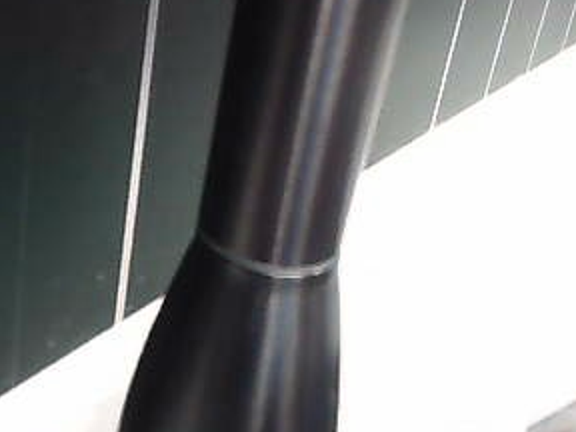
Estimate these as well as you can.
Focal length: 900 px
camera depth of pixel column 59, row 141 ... 0.19 m
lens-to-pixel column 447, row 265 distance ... 0.41 m
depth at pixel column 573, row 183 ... 0.52 m
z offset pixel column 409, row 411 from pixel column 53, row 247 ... 0.12 m
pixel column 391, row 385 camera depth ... 0.33 m
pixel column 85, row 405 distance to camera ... 0.22 m
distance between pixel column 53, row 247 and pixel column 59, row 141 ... 0.03 m
